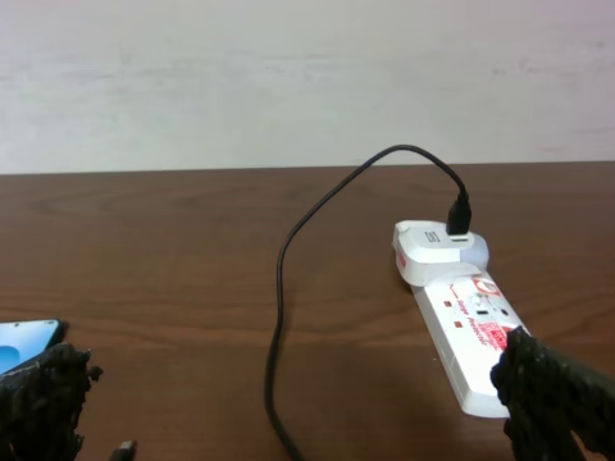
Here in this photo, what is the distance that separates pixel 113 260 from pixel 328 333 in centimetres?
24.0

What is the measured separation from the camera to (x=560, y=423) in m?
0.081

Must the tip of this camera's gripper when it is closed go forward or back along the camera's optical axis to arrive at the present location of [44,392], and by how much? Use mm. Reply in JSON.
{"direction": "back", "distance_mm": 19}

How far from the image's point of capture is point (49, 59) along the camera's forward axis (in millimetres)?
516

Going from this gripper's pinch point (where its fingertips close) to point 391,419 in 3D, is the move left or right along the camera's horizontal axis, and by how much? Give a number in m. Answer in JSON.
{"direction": "right", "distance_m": 0.059}

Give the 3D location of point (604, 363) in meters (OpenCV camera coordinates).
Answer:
(0.210, 0.094, 0.306)

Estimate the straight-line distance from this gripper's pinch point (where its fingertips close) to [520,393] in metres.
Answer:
0.051

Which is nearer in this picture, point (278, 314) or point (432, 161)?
point (278, 314)

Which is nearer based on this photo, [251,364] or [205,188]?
[251,364]

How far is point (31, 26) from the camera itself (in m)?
0.494

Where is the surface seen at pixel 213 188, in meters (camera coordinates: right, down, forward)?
(-0.128, -0.057, 0.557)

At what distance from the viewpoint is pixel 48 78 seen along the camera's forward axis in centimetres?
52.8

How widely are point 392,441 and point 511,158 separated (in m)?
0.497

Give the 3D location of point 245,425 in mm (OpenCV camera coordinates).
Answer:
(-40, 125, 263)

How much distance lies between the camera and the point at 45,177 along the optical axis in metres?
0.587

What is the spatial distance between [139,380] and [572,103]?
626 millimetres

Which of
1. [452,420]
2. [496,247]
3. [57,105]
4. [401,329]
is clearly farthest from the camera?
[57,105]

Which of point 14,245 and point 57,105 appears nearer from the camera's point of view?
point 14,245

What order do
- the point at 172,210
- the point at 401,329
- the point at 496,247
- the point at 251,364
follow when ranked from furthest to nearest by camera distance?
the point at 172,210 > the point at 496,247 > the point at 401,329 > the point at 251,364

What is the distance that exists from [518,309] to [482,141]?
323 mm

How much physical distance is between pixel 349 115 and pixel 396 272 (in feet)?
0.875

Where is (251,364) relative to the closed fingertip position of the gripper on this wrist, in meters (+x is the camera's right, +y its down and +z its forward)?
(-0.035, 0.064, 0.210)

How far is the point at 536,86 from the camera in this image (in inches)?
22.32

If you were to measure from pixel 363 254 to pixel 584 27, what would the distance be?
0.415 meters

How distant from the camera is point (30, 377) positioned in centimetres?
7.5

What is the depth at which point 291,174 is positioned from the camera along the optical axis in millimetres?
593

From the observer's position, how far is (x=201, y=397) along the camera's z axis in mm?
281
